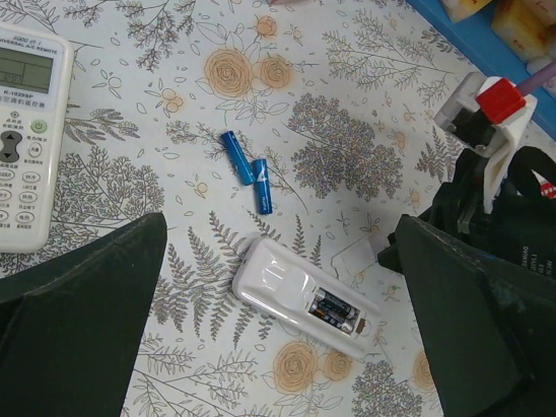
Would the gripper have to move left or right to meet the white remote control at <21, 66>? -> left
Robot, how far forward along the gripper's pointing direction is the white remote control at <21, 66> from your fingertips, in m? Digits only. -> 0.114
